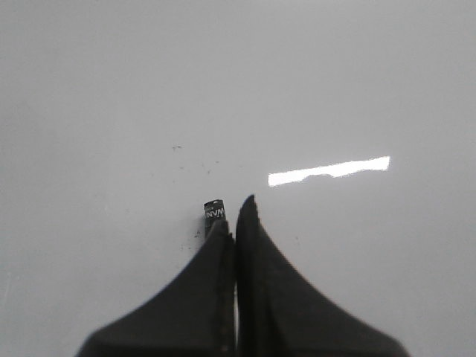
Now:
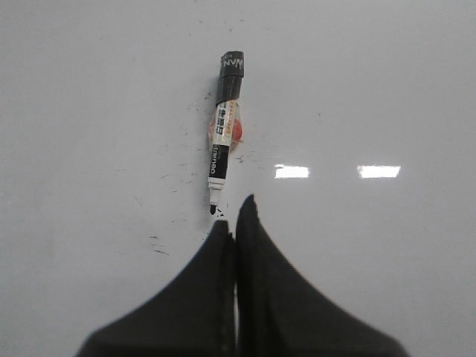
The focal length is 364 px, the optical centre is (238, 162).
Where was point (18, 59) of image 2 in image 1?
[23, 225]
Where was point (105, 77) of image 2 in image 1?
[104, 230]
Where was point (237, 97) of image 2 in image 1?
hidden
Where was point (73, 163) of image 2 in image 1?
[85, 313]
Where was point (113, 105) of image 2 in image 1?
[114, 255]
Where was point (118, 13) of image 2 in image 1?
[108, 170]
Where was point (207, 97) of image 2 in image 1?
[196, 235]
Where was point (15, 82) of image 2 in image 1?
[24, 246]
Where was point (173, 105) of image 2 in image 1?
[168, 247]
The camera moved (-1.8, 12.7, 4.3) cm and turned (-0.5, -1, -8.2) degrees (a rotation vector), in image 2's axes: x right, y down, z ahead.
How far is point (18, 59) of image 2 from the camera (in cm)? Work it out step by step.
Match in image 1: (23, 225)
Lens distortion: small
With the camera's turn undone = (23, 225) rotated by (0.5, 1, 8.2) degrees = (25, 191)
Disparity in y = 191 - 59 = 132 px
Pixels from centre = 191 - 162 = 29 px
Depth = (focal length * move down - pixels from centre * move ahead) / disparity = (364 * 12.7 - 29 * 4.3) / 132 = (4622.8 - 124.7) / 132 = 4498.1 / 132 = 34.1 cm
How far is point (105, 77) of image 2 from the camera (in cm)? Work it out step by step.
Match in image 1: (104, 230)
Lens distortion: small
With the camera's turn undone = (104, 230) rotated by (0.5, 1, 8.2) degrees = (103, 207)
Disparity in y = 207 - 77 = 130 px
Pixels from centre = 207 - 162 = 45 px
Depth = (focal length * move down - pixels from centre * move ahead) / disparity = (364 * 12.7 - 45 * 4.3) / 130 = (4622.8 - 193.5) / 130 = 4429.3 / 130 = 34.1 cm
